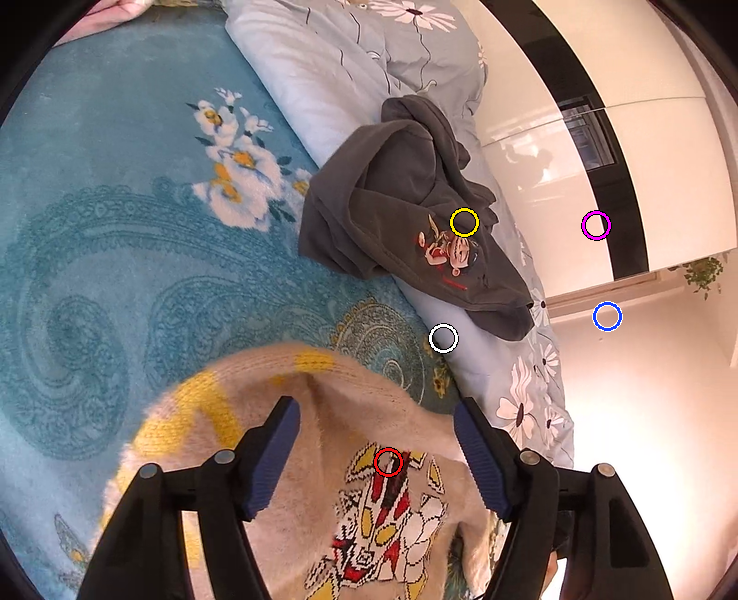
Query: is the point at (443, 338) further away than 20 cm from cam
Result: yes
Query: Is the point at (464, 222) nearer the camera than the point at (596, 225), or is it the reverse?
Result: the point at (464, 222)
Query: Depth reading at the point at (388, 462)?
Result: 24.9 cm
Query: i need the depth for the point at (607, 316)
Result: 241.7 cm
